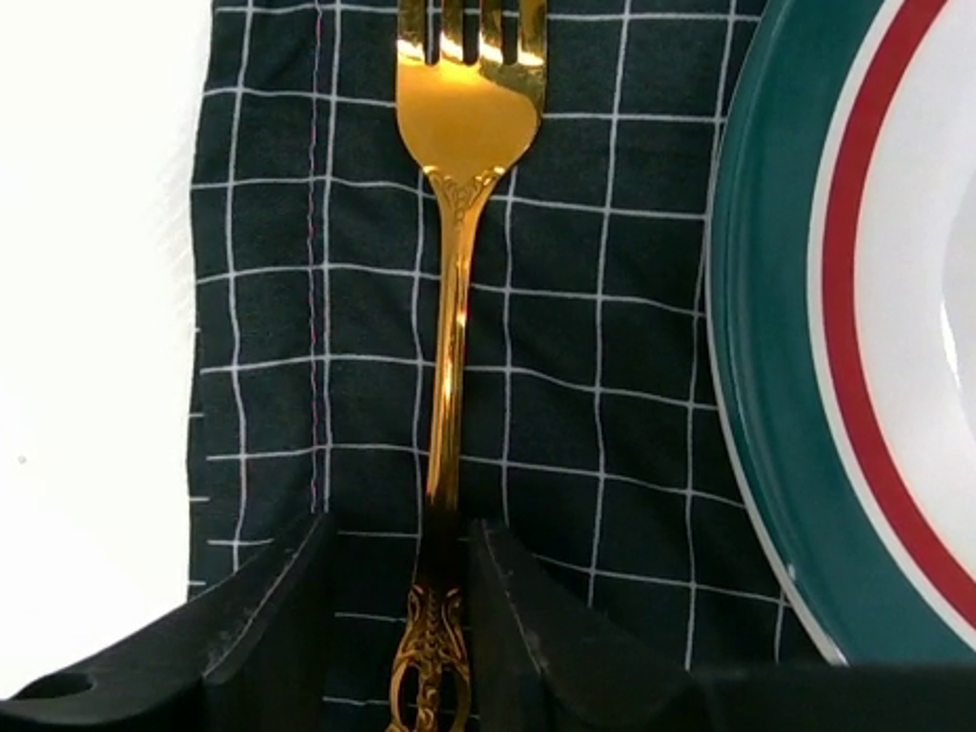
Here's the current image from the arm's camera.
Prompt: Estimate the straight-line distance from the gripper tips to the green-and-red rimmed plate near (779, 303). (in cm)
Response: 7.4

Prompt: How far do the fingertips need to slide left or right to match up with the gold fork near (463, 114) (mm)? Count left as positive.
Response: -10

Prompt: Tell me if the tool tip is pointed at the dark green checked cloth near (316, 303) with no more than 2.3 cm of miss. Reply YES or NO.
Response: NO.

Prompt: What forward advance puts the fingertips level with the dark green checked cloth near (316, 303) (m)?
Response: 0.027

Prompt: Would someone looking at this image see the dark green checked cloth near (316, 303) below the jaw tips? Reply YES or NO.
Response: NO.

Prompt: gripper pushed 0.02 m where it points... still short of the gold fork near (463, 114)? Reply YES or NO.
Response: YES.

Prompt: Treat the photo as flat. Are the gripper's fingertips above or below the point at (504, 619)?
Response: Above.

